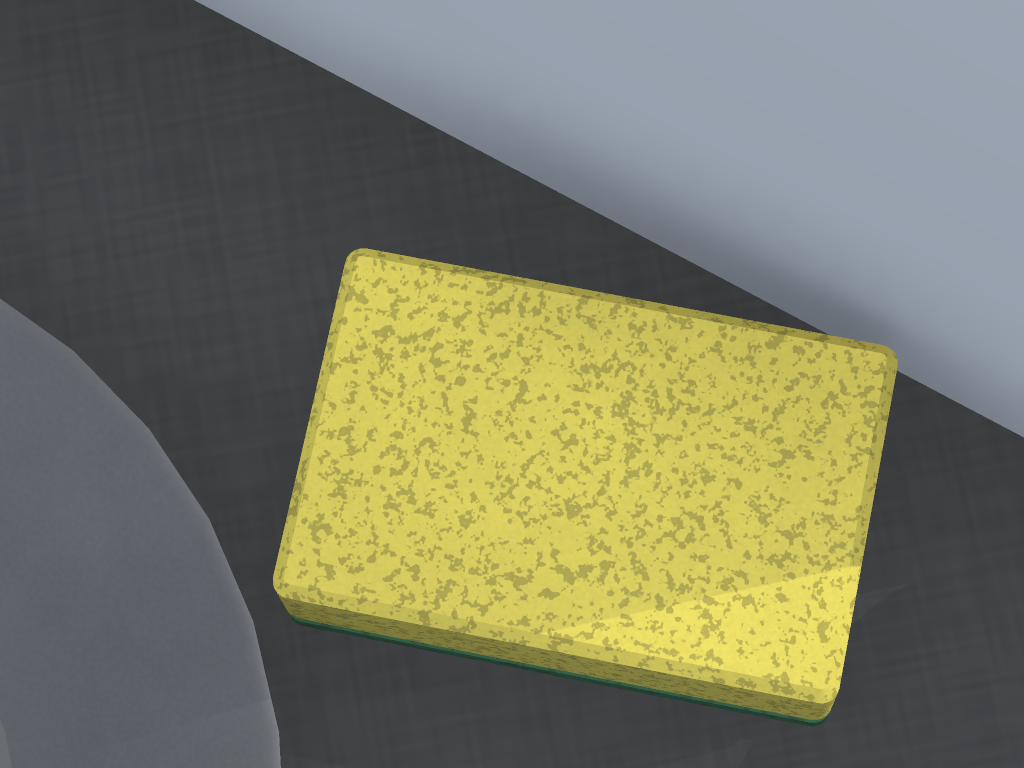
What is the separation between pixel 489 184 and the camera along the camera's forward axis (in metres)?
0.544

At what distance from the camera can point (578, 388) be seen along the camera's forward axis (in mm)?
505

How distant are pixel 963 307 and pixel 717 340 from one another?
0.145 feet

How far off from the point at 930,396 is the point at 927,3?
15.7 cm

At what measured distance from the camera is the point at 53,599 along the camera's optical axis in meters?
0.517

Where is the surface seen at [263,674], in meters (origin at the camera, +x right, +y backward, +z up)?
(-0.041, -0.502, -0.048)

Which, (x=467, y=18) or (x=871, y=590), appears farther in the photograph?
(x=871, y=590)

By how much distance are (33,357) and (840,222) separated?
0.140m

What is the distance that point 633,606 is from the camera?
49.5 cm

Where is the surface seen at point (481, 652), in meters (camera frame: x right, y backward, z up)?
(-0.005, -0.512, -0.045)

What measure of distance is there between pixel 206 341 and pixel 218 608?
56mm

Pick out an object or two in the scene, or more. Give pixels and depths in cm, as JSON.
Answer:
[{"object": "sponge", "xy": [587, 486], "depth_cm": 50.1}]

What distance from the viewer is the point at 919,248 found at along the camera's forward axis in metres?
0.468

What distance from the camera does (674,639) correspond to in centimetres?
49.4

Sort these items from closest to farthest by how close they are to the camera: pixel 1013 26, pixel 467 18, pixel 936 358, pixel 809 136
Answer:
pixel 1013 26, pixel 809 136, pixel 467 18, pixel 936 358

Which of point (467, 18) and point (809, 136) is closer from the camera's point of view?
point (809, 136)

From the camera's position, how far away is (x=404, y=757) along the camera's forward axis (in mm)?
518

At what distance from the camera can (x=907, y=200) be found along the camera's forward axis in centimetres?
45.2
